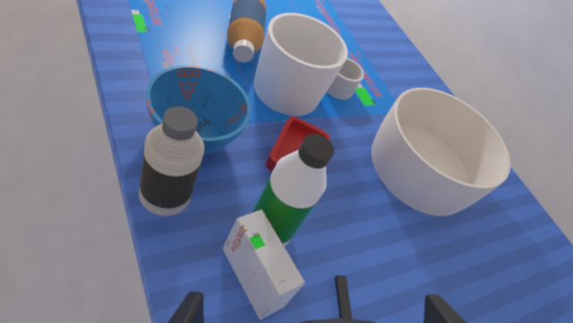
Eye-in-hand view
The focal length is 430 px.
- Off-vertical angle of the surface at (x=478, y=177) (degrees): 7°
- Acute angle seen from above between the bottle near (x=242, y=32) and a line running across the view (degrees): 89°
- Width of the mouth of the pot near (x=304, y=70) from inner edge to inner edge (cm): 10.5 centimetres
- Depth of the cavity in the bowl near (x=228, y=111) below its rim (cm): 5.7 centimetres
